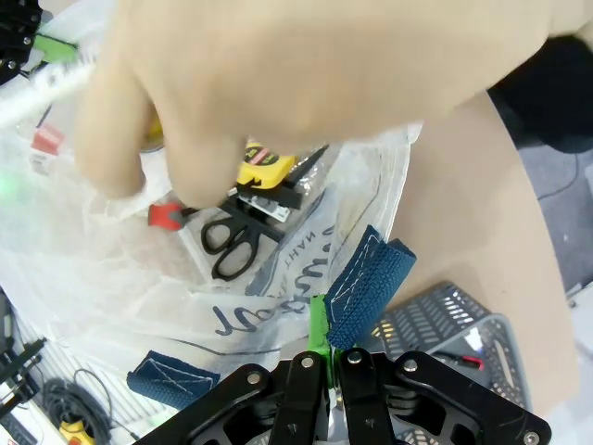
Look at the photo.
the depth at the spot at (417, 193), in millimeters? No need to be exact.
Answer: Around 367 mm.
i need the depth for the spot at (511, 413)
(Unit: millimeters) No need to be exact.
Answer: Depth: 64 mm.
Which of the spot at (38, 405) and the spot at (224, 236) is at the front, depth-wise?
Answer: Should be the spot at (224, 236).
Is the spot at (186, 427) less than 150 mm out from the lens?
Answer: Yes
So how far away from us is the spot at (475, 147) in this picture, in millimeters? No need to be exact.
Answer: I'd say 351 mm.
